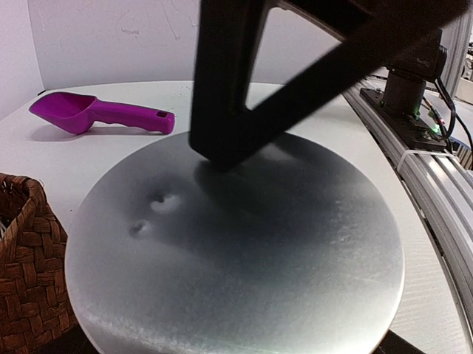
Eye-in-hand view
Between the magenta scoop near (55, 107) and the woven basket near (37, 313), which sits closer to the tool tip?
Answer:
the woven basket
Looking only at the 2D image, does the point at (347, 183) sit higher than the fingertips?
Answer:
yes
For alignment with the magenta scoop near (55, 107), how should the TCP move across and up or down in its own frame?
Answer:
left: 0.252 metres / up: 0.046 metres
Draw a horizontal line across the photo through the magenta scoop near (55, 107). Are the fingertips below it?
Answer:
yes
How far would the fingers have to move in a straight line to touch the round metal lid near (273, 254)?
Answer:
0.059 metres
